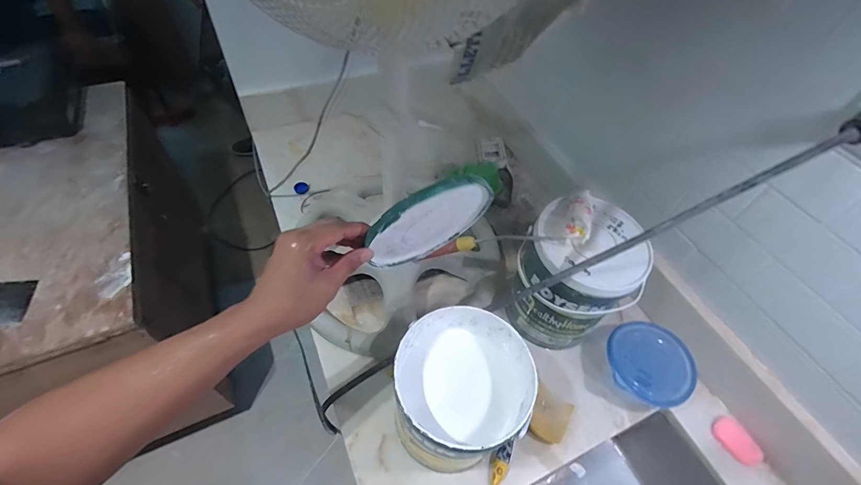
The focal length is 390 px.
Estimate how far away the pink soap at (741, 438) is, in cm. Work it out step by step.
Edges: (716, 418), (758, 465)
Real size ≈ 10.1 cm
Size in the image = sqrt((758 - 716)^2 + (465 - 418)^2) = 63 px
Depth = focal length * real size / size in the image = 390 * 10.1 / 63 = 62.5 cm
